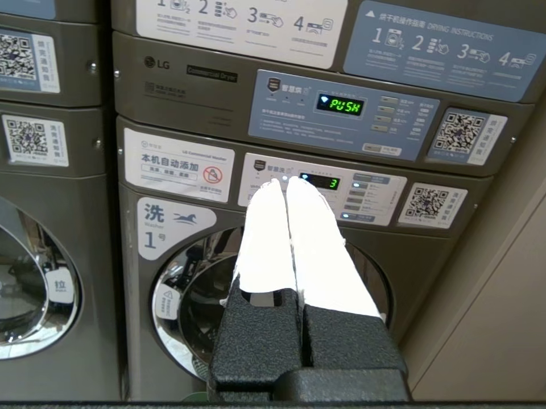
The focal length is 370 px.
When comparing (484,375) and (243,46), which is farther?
(484,375)

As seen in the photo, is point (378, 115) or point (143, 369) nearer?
point (378, 115)

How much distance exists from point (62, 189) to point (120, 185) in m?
0.112

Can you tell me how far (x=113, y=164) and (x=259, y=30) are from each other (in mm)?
386

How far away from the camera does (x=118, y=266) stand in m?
0.846

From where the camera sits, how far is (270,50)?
52.9 centimetres

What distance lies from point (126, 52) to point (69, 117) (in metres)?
0.162

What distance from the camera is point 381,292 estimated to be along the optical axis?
0.819 m

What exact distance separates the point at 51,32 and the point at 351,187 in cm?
53.1

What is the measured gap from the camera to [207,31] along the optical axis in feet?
1.698

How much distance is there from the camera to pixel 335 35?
1.700 feet

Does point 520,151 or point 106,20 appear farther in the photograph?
point 520,151

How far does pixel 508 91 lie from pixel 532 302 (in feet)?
1.583

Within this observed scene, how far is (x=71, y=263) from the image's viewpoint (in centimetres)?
78.2

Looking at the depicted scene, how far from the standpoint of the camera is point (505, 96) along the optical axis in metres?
0.586

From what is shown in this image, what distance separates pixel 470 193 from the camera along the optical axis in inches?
27.01

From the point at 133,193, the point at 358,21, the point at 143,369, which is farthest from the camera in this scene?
the point at 143,369

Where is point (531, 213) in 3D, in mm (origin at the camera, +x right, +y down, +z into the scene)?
(470, 16, 700)

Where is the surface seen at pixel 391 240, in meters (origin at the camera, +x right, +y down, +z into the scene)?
(0.226, 0.069, 0.733)

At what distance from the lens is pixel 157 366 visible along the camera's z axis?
3.099 feet

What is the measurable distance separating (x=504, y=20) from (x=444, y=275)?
546mm

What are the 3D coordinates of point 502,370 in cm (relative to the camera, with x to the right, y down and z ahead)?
(56.6, 41.1, 94.4)

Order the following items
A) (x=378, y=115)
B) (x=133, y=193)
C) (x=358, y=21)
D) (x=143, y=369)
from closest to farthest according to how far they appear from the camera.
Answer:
(x=358, y=21), (x=378, y=115), (x=133, y=193), (x=143, y=369)
